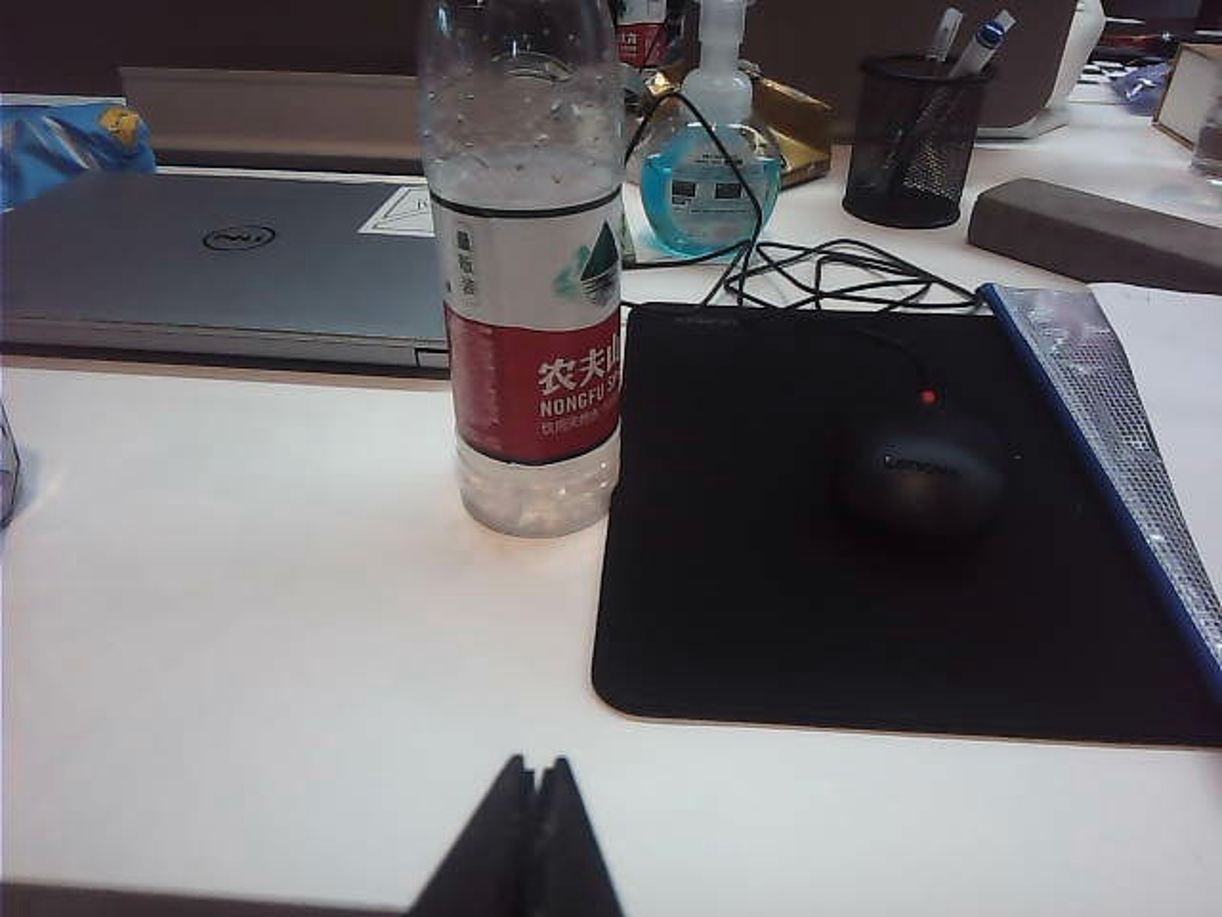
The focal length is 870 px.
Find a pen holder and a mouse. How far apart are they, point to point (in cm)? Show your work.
Pen holder: pixel (919, 115), depth ≈ 58.2 cm
Mouse: pixel (923, 469), depth ≈ 31.9 cm
Gap in the image plane ≈ 24.8 cm
Depth gap = 58.2 - 31.9 = 26.3 cm
Total distance = √(gap in the image plane² + depth gap²) = √(24.8² + 26.3²) = 36.1 cm
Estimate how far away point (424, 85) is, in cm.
25.3
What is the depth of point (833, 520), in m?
0.340
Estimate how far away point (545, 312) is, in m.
0.278
